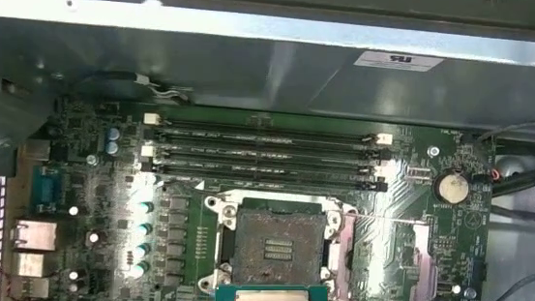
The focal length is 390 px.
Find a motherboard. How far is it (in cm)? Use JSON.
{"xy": [170, 202], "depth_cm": 25.4}
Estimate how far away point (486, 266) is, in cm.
25.9
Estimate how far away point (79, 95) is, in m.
0.25
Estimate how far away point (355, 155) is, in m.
0.26
